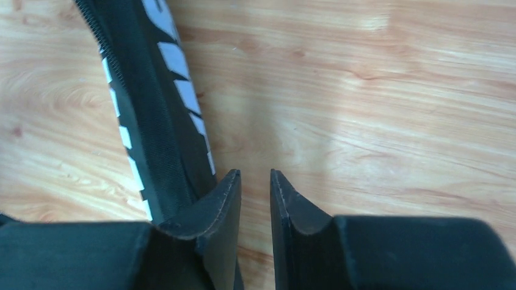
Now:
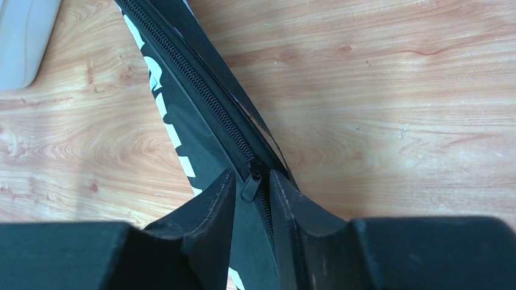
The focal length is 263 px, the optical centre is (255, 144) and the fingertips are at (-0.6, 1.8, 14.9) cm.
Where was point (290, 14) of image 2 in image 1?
[256, 3]
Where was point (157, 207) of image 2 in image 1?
[93, 164]
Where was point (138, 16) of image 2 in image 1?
out of view
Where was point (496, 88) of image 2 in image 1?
[402, 120]
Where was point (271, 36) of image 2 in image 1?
[234, 20]
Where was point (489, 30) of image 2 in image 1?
[410, 71]
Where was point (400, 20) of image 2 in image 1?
[350, 41]
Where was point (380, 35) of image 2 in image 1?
[331, 49]
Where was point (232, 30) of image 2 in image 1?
[198, 1]
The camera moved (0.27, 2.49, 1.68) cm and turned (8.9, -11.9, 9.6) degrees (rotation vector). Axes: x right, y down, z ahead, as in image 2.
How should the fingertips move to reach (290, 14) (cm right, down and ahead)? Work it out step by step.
Same point in image 1: (256, 3)
Lens distortion: small
With the camera's turn undone = (256, 3) rotated by (-8.9, 11.9, -9.6) degrees = (290, 48)
Disparity in y = 48 - 14 = 34 px
Pixels from centre = 48 - 144 = -96 px
Depth = (focal length · move down - pixels from centre · move ahead) / disparity = (263 · 2.49 - (-96) · 1.68) / 34 = (654.87 - (-161.28)) / 34 = 816.15 / 34 = 24.0 cm
Right of the camera = (x - centre x) · depth / focal length = (290 - 255) · 24.0 / 263 = 3.2 cm
Down from the camera = (y - centre y) · depth / focal length = (14 - 144) · 24.0 / 263 = -11.9 cm
From the fingertips = (right, down, depth) - fingertips = (3.2, -11.9, 24.0) - (-0.6, 1.8, 14.9) = (3.8, -13.7, 9.1) cm
Between the fingers? no
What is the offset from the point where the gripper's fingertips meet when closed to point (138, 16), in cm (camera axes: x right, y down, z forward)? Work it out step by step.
Same point in image 1: out of view, so can't triangulate
Depth ≈ 16.0 cm
Right of the camera = (x - centre x) · depth / focal length = (138 - 255) · 16.0 / 263 = -7.1 cm
Down from the camera = (y - centre y) · depth / focal length = (16 - 144) · 16.0 / 263 = -7.8 cm
From the fingertips = (right, down, depth) - fingertips = (-7.1, -7.8, 16.0) - (-0.6, 1.8, 14.9) = (-6.5, -9.6, 1.1) cm
Between the fingers? no
